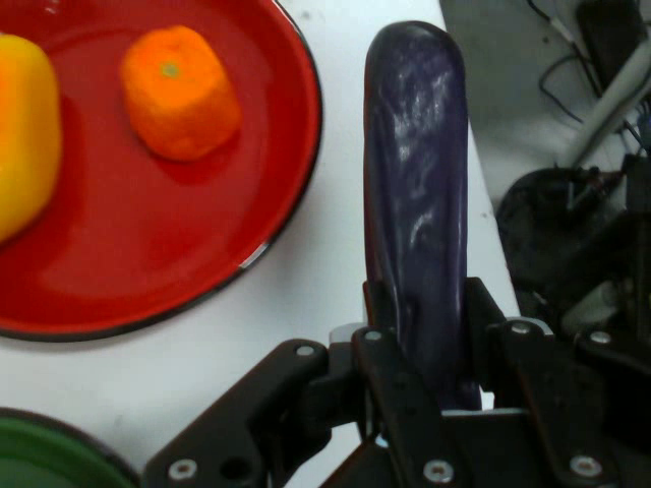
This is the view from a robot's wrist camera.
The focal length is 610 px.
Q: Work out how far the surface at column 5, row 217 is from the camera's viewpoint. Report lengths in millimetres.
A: Estimated at 317 mm.
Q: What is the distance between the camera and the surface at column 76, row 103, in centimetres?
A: About 37.7 cm.
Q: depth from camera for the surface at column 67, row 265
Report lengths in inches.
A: About 13.3 in.
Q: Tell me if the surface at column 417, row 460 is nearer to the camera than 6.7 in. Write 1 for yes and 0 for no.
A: 1
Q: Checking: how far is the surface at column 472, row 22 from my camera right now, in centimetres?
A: Maybe 110.9 cm.
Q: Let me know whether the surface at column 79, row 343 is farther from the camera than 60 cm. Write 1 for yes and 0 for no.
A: 0
